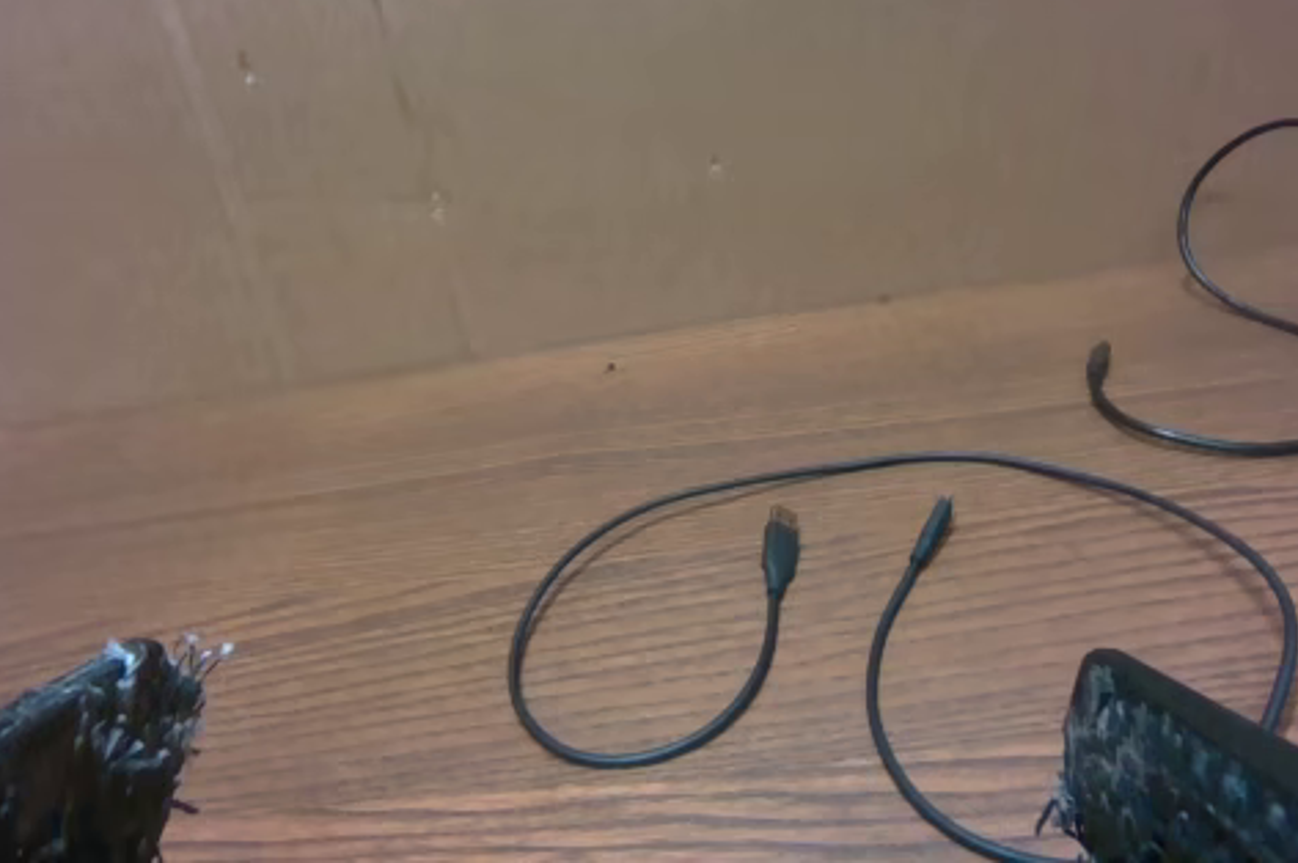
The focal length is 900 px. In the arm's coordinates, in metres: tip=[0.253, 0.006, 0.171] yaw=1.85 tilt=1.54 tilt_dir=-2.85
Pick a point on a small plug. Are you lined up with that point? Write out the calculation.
Small plug: pixel (785, 523)
Going straight down, the gripper lands: below the picture
Error right in the picture ≈ 0.033 m
Error up in the picture ≈ 0.266 m
Picture right, in the arm's axes = (cos(yaw), sin(yaw)) = (cos(1.85), sin(1.85)) = (-0.276, 0.961)
Picture up, in the arm's axes = (-sin(yaw), cos(yaw)) = (-0.961, -0.276)
Move = error right · picture right + error up · picture up = 0.033 · (-0.276, 0.961) + 0.266 · (-0.961, -0.276) = (-0.265, -0.042) m
Goal = tip + move = (0.253, 0.006) + (-0.265, -0.042) = (-0.012, -0.036) m
Length of the move = √((-0.265)² + (-0.042)²) = 0.268 m
Lined up (within 0.02 m)? 0.268 ≥ 0.02, so no
